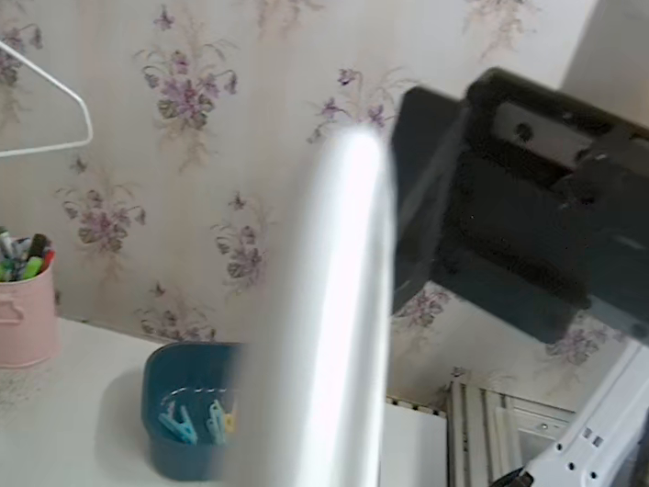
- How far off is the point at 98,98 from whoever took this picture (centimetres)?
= 79.8
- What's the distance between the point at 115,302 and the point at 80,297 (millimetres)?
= 53
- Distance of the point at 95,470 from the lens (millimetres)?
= 638
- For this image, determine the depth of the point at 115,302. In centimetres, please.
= 91.3
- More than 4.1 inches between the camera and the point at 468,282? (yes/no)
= Yes.
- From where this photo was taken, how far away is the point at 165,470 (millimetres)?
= 641
